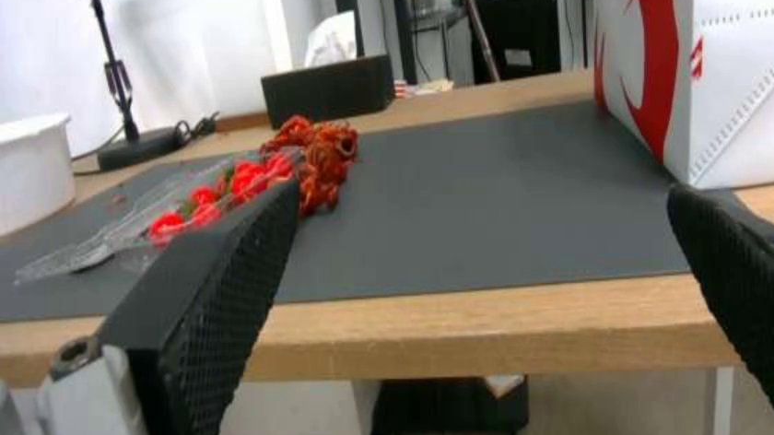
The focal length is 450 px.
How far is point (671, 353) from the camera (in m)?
0.224
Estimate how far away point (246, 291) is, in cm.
9.1
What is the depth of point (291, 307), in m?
0.304
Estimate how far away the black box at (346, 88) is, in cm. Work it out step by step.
Physical size ~ 23.8 cm
Edges: (266, 104), (392, 80)
Size in pixels = sqrt((392 - 266)**2 + (104 - 80)**2) = 128 px
Depth = focal length * physical size / size in pixels = 450 * 23.8 / 128 = 83.7 cm
